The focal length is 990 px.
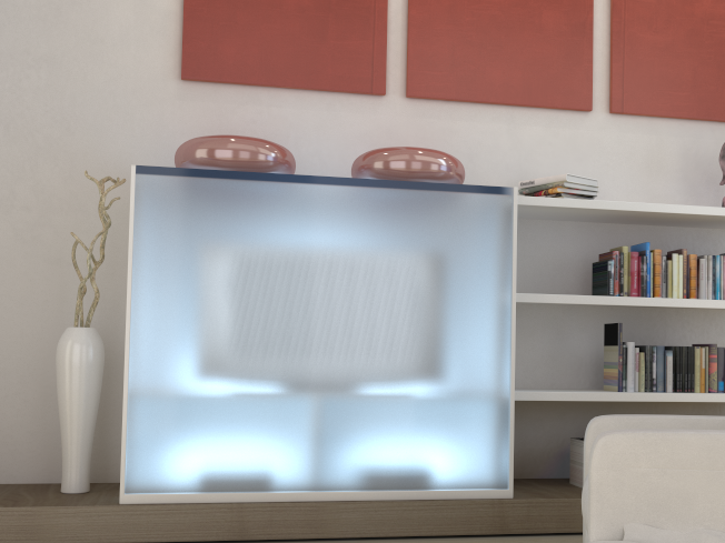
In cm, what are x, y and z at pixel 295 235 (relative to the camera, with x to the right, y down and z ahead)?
(-28, -15, 426)

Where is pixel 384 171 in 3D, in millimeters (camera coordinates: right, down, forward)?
(100, -450, 4468)

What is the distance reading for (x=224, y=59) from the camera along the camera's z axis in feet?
16.2

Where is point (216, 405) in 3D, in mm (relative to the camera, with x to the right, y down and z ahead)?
(-606, 562, 4157)

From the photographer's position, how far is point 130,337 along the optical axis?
4.13m

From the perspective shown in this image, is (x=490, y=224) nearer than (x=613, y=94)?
Yes

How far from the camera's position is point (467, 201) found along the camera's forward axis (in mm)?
4386

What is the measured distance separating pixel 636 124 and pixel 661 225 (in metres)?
0.56

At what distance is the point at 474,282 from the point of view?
4362 mm

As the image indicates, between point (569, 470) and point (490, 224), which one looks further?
point (569, 470)

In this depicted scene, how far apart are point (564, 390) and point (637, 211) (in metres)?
0.96

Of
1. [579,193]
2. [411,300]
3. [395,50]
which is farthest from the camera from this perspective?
[395,50]

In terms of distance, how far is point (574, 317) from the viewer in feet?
16.8

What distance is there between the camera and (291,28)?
16.4ft

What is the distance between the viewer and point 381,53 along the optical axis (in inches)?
199

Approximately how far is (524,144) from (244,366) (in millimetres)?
1975

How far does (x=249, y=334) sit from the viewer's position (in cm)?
420

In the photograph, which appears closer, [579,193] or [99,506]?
[99,506]

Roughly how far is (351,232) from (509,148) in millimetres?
1270

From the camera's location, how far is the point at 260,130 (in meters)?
4.96

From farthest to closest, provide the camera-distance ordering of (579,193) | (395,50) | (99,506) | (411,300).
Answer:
(395,50) → (579,193) → (411,300) → (99,506)

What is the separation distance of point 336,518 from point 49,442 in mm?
1469

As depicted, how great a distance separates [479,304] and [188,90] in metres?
1.80
